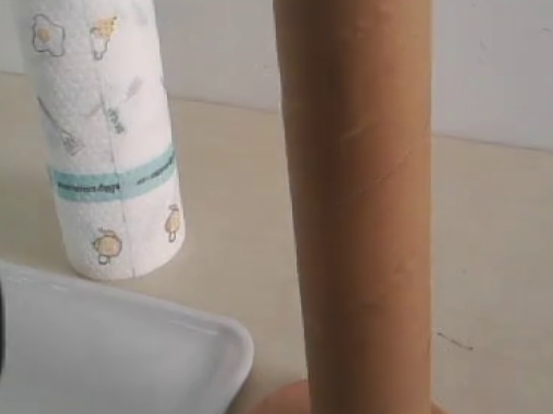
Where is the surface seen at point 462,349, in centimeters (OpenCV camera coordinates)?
(10.6, 8.0, 42.7)

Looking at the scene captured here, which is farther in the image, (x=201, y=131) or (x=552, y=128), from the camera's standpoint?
(x=201, y=131)

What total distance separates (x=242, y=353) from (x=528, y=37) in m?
0.328

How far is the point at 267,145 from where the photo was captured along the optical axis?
642 mm

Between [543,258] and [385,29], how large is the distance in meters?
0.332

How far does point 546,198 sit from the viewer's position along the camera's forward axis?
54.7 centimetres

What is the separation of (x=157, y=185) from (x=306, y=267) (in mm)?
240

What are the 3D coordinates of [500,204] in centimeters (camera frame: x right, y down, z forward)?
(16.5, -0.2, 54.4)

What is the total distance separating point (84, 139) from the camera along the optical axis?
17.62 inches

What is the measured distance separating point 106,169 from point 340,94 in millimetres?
274

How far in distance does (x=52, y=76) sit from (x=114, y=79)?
34 mm

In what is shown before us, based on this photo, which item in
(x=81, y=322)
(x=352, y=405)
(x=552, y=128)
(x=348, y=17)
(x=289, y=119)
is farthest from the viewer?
(x=552, y=128)

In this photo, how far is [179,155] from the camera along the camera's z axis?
2.091 ft

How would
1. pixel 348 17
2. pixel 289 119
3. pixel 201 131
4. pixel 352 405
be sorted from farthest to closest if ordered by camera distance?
pixel 201 131 → pixel 352 405 → pixel 289 119 → pixel 348 17

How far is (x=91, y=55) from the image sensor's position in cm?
42.0

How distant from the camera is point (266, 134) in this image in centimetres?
66.1

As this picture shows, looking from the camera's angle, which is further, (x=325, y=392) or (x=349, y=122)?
(x=325, y=392)

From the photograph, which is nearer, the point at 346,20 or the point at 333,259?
the point at 346,20

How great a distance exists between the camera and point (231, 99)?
27.84 inches

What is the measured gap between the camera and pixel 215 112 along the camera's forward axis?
0.706 meters

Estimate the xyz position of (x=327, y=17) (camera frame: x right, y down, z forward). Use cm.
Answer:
(1.4, -5.4, 20.2)

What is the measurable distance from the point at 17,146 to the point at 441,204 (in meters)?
0.379

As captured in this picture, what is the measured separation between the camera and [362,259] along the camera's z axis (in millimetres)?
244
